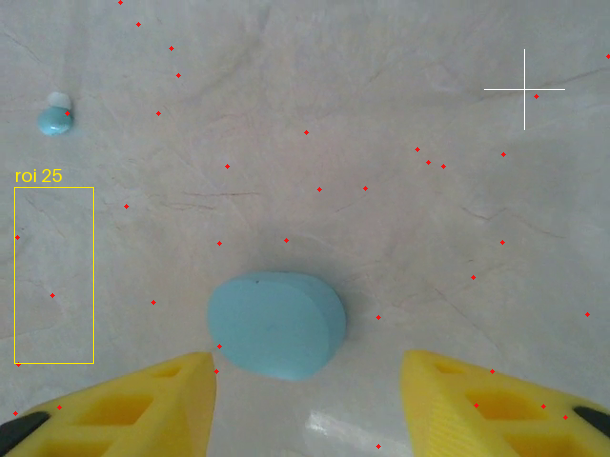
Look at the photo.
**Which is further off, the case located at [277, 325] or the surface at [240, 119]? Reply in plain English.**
My answer is the surface at [240, 119].

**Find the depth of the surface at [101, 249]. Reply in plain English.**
Depth: 0.236 meters.

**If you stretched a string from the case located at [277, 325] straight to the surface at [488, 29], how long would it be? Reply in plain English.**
I get 0.127 meters.

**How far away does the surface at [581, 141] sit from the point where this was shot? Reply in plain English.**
That's 0.113 meters.

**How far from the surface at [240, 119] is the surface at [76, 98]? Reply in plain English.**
Close to 0.129 meters.

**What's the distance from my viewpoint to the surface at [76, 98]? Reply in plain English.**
Around 0.229 meters.

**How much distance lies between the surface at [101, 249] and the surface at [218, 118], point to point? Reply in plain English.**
Best guess: 0.123 meters.

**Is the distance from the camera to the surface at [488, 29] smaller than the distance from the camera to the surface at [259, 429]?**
yes

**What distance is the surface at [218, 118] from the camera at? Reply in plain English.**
Roughly 0.178 meters from the viewpoint.

